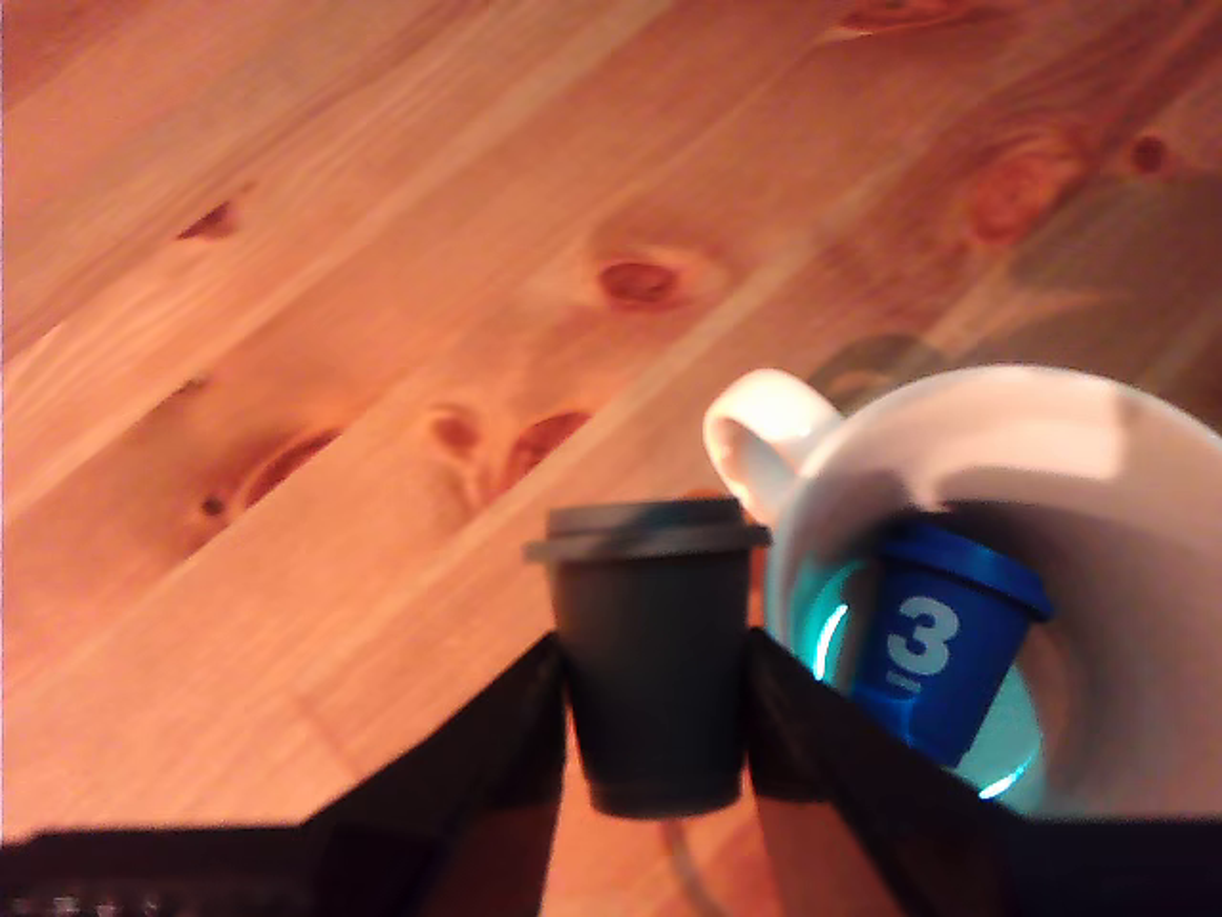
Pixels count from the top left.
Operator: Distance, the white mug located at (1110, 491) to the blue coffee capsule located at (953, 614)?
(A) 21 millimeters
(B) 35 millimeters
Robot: B
